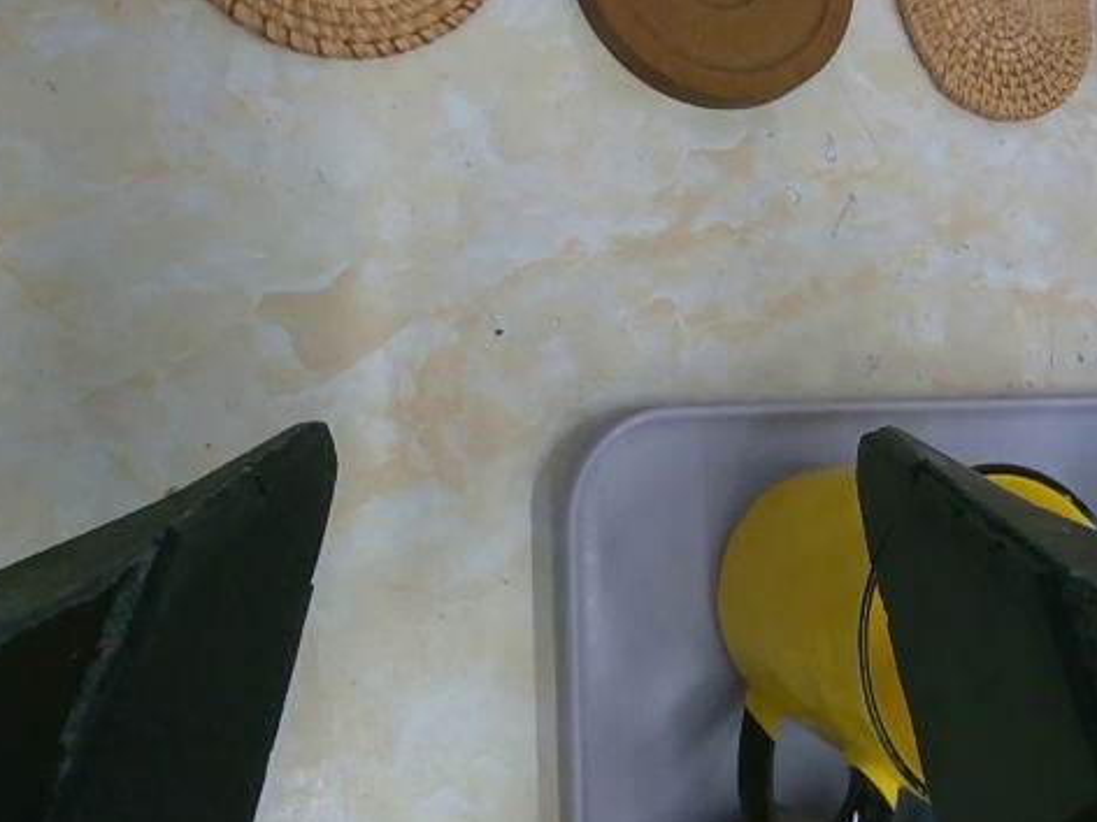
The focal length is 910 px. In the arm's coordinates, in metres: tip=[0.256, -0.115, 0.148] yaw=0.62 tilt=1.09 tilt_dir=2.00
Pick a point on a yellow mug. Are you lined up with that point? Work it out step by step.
Yellow mug: pixel (802, 621)
Going straight down, the gripper lands at: (456, 475)
Offset right in the picture ≈ 0.086 m
Offset up in the picture ≈ -0.040 m
Picture right, in the arm's axes = (cos(yaw), sin(yaw)) = (cos(0.62), sin(0.62)) = (0.814, 0.581)
Picture up, in the arm's axes = (-sin(yaw), cos(yaw)) = (-0.581, 0.814)
Move = offset right × picture right + offset up × picture up = 0.086 × (0.814, 0.581) + (-0.040) × (-0.581, 0.814) = (0.093, 0.017) m
Goal = tip + move = (0.256, -0.115) + (0.093, 0.017) = (0.349, -0.098) m
Length of the move = √(0.093² + 0.017²) = 0.095 m
Lined up (within 0.02 m)? 0.095 ≥ 0.02, so no
